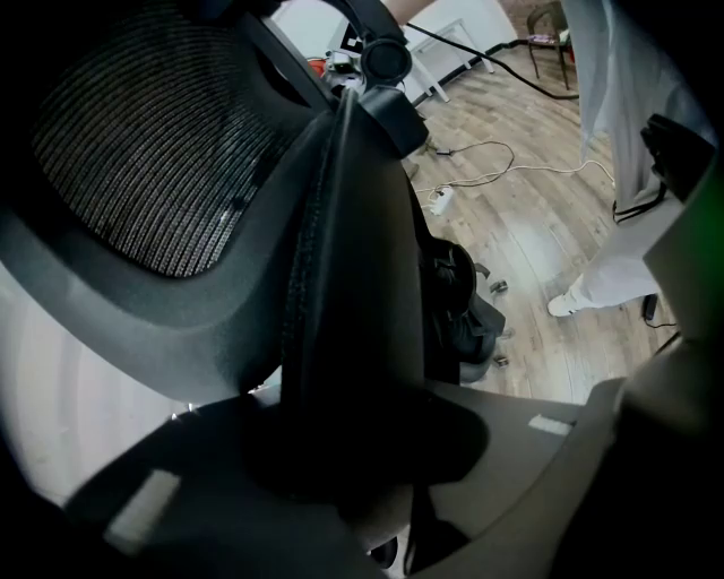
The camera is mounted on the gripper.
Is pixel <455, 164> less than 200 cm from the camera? Yes.
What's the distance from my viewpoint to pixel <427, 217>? Looks like 124.2 cm.
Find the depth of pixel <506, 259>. 76.5 cm, roughly.
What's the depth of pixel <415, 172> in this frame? I'd say 144.6 cm.
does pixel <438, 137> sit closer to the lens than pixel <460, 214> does No.
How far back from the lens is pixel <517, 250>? The camera is 72.6 cm from pixel <517, 250>.
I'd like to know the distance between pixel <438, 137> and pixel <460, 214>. That's roughly 108.3 cm.
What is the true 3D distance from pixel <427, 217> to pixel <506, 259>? The distance is about 68.2 cm.
